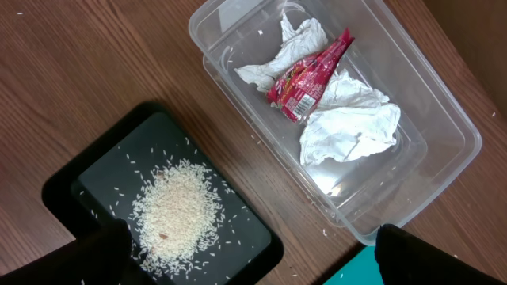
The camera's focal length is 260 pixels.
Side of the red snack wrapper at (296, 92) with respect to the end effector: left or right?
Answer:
right
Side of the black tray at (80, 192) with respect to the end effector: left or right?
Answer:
left
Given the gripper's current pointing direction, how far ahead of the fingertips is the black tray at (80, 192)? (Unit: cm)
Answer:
20.8 cm
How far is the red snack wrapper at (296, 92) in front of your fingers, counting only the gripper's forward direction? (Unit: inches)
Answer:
10.6 in
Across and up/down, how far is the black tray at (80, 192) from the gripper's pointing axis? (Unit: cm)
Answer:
left 23.5 cm and down 13.9 cm
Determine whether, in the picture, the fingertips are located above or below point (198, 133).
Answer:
below
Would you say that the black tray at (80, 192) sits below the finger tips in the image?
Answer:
no
